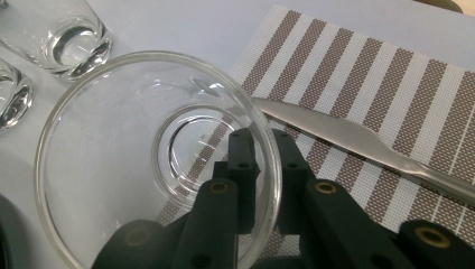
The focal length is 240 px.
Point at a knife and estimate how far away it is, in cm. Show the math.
Location: (360, 137)
Endpoints: (361, 156), (373, 131)
Size in the image = √((373 − 361)² + (156 − 131)²) = 28 px
Real size ≈ 1.9 cm
Depth = focal length × real size / size in the image = 240 × 1.9 / 28 = 16.3 cm
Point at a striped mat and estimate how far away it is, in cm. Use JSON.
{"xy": [393, 91], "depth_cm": 17.2}
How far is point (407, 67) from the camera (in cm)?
17.6
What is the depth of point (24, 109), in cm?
21.2
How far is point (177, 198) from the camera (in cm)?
16.2
